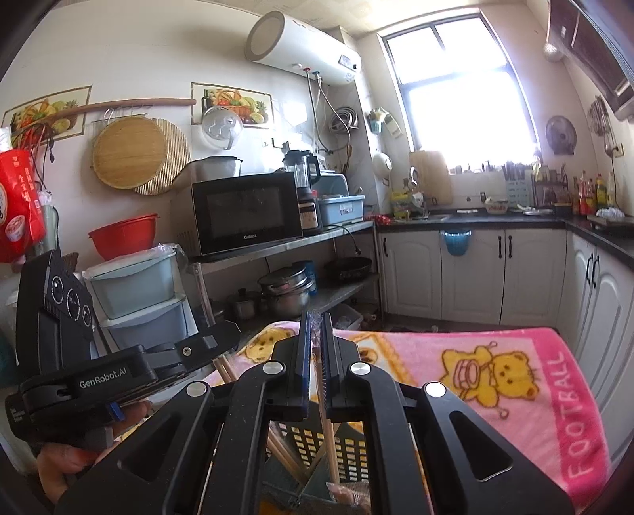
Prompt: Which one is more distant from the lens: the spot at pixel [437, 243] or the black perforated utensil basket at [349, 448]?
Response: The more distant is the spot at pixel [437, 243].

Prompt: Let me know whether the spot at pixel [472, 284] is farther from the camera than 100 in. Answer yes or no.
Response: no

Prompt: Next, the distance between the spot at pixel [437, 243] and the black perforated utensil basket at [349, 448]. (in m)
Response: I'd say 1.345 m.

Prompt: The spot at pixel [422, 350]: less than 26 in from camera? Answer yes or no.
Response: yes

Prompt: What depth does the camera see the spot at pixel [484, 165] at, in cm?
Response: Estimated at 141.7 cm.

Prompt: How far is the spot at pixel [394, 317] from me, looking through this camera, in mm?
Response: That's 1586 mm.

